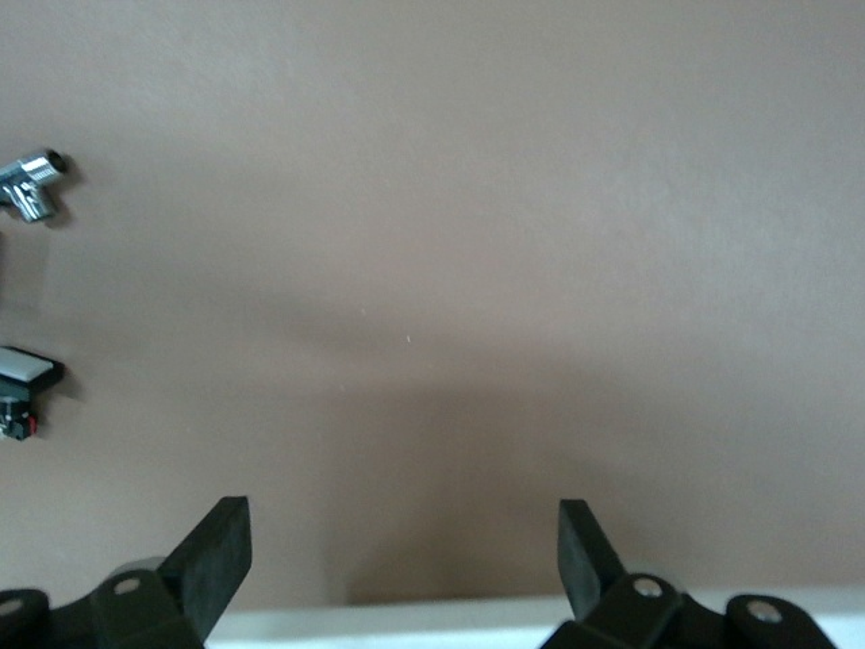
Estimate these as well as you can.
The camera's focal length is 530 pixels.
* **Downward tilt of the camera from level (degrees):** 77
